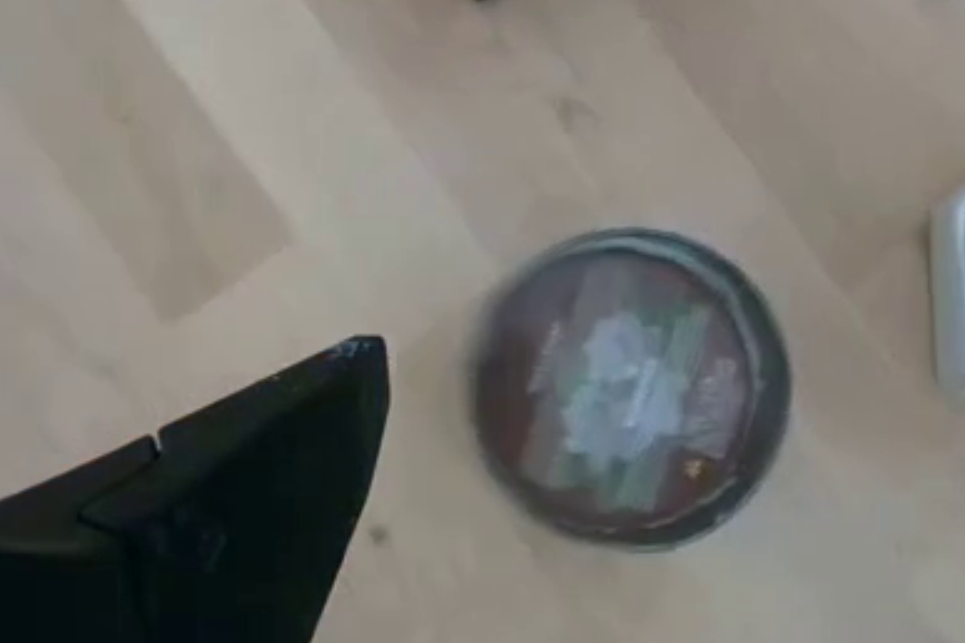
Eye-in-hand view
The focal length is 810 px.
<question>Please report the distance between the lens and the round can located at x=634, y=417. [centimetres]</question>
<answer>~19.8 cm</answer>
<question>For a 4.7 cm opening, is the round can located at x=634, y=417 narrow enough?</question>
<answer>no</answer>
